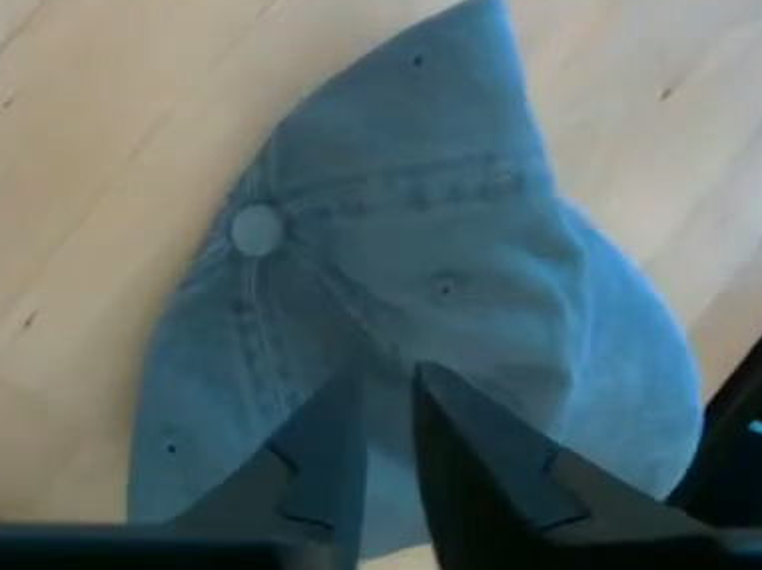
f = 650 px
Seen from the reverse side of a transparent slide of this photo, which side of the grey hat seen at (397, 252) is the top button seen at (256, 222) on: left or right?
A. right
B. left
A
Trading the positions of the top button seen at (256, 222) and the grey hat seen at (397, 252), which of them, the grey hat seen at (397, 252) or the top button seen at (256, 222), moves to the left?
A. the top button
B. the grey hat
B
